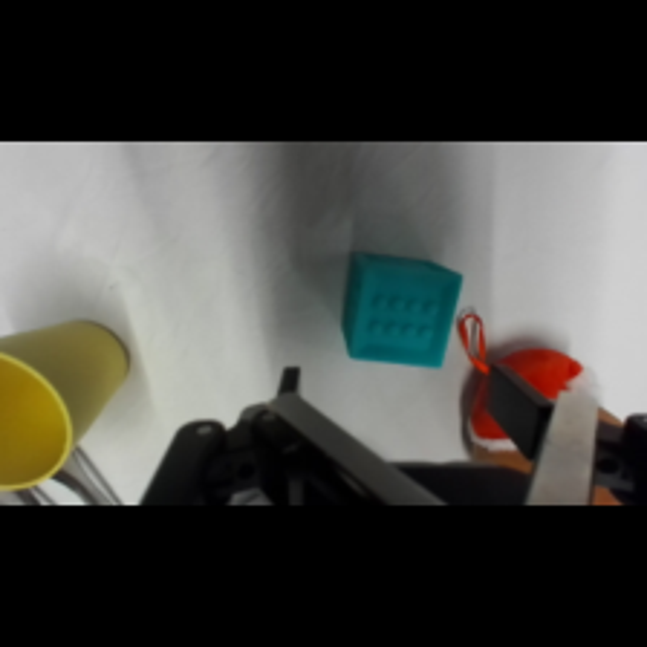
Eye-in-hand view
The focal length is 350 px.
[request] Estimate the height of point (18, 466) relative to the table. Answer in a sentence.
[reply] Its height is 6.6cm.
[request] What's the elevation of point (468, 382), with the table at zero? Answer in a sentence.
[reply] Its height is 0.0cm.
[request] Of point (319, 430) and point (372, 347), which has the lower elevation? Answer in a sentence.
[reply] It's point (372, 347).
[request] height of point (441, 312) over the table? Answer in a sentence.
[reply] Its height is 4.8cm.
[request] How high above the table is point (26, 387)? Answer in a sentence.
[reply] It's 2.0cm up.
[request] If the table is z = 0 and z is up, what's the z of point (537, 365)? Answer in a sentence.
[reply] It's 3.2cm up.
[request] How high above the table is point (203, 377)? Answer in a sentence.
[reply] Its height is 0.0cm.
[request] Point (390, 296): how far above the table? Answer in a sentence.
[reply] Its height is 4.8cm.
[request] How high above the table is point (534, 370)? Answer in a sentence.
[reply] Its height is 3.4cm.
